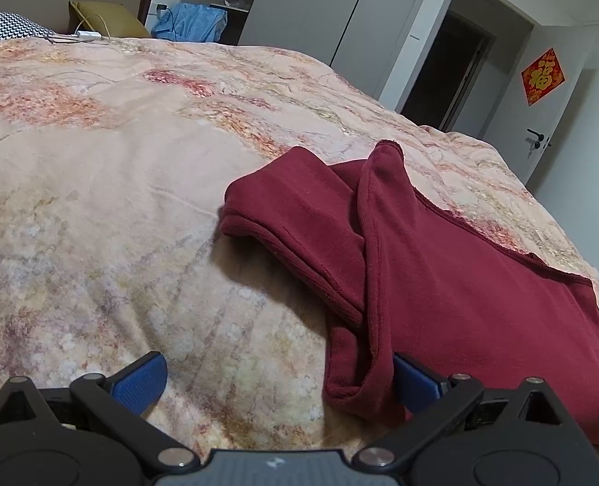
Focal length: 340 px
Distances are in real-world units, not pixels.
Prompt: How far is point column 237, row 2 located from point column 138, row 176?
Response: 3.33 m

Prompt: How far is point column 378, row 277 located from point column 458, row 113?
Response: 4.38 m

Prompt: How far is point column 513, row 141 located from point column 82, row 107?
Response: 2.78 m

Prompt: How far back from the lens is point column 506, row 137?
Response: 2.31 m

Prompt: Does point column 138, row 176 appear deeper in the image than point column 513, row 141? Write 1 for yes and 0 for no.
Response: 0

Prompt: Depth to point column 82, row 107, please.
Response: 0.27 m

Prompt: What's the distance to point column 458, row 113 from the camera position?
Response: 3.74 m

